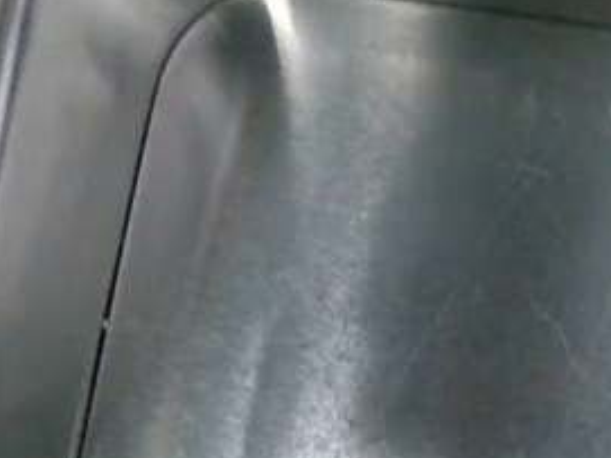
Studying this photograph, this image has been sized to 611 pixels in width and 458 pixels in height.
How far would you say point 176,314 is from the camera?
140 millimetres

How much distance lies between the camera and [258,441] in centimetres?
13.6

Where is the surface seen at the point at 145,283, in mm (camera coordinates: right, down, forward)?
(-25, 9, 142)

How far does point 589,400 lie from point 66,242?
78 mm

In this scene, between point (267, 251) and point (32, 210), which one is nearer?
point (32, 210)

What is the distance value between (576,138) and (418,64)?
2.7cm

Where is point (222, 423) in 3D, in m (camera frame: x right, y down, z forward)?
(-0.013, 0.030, 0.137)

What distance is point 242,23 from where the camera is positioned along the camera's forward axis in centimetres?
14.3

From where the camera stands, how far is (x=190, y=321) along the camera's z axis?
0.140m

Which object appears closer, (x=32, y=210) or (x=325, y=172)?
(x=32, y=210)

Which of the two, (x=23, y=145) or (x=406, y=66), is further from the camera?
(x=406, y=66)

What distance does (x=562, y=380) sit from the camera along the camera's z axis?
12.7 cm

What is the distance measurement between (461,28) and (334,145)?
27mm

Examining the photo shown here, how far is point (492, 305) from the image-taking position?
0.130m

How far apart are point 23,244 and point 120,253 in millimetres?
34

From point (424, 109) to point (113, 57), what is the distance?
46 mm

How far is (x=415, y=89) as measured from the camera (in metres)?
0.136

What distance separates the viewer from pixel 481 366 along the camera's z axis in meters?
0.130

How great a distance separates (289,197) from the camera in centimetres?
13.8

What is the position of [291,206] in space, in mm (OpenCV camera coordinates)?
(-2, -4, 138)

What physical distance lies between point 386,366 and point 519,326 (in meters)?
0.021
